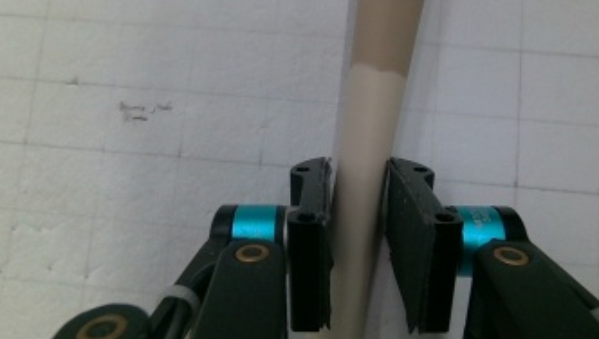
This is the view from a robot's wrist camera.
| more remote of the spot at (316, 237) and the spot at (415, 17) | The spot at (415, 17) |
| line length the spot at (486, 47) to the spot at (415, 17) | 1.0 inches |
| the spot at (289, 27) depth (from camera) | 4.6 inches |
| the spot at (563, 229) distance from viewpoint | 4.1 inches |
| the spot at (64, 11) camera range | 4.9 inches |
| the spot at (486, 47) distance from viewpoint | 4.4 inches |
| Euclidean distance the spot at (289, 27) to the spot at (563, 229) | 3.8 inches |
